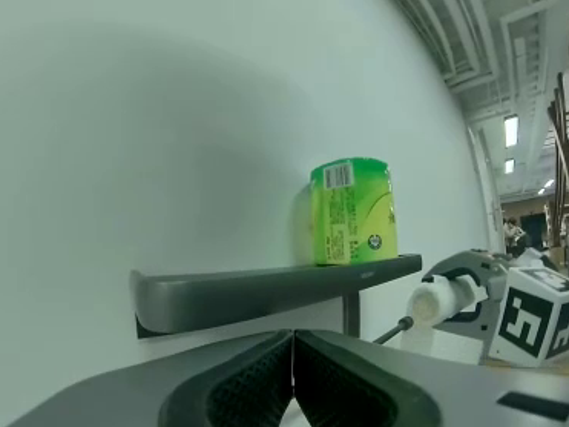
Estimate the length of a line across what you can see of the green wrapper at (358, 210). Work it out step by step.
True size ≈ 8.6 cm
Opposite edges: (308, 216), (393, 206)
Size in the image = √((393 − 308)² + (216 − 206)²) = 86 px
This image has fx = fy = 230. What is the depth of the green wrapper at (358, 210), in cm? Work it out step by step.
Distance from the camera = focal length × true size / size in the image = 230 × 8.6 / 86 = 23.0 cm
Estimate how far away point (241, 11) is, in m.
0.245
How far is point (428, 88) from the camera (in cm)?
97.2
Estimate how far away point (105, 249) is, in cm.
13.4
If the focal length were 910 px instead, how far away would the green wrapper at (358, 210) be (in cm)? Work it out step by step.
Distance from the camera = focal length × true size / size in the image = 910 × 8.6 / 86 = 91.0 cm
